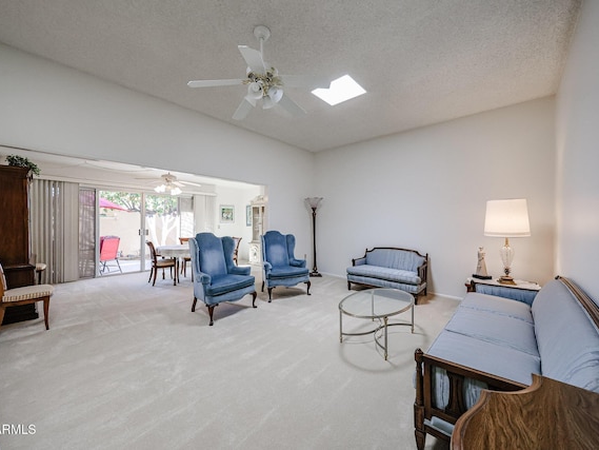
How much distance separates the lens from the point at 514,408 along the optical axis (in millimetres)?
702

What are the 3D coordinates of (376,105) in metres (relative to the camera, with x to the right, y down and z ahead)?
(1.15, -1.78, 3.71)

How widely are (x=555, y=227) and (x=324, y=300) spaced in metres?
3.27

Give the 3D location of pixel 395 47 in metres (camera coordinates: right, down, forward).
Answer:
(0.97, -1.78, 2.50)

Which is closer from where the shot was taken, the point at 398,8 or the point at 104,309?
the point at 398,8

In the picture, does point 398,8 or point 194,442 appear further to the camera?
point 398,8

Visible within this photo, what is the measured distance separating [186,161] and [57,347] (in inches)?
108

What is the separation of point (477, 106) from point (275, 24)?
3.25 metres

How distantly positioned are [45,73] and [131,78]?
2.70 feet

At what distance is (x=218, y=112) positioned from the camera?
13.1ft

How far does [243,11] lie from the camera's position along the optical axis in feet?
6.85

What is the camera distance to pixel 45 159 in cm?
480

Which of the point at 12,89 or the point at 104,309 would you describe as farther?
the point at 104,309

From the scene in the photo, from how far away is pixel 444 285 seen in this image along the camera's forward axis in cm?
429

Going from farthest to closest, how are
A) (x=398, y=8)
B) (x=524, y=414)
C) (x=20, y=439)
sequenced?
(x=398, y=8) → (x=20, y=439) → (x=524, y=414)

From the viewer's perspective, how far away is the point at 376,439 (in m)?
1.47

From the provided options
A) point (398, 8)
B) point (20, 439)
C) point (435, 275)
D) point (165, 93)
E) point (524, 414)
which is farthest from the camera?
point (435, 275)

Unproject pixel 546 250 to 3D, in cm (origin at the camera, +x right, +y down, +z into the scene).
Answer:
(344, 36, 347)

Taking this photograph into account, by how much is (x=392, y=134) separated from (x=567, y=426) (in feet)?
16.1

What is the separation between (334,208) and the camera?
229 inches

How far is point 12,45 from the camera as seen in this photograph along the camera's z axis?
2540mm

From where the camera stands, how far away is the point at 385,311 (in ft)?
9.88

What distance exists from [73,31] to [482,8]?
3695mm
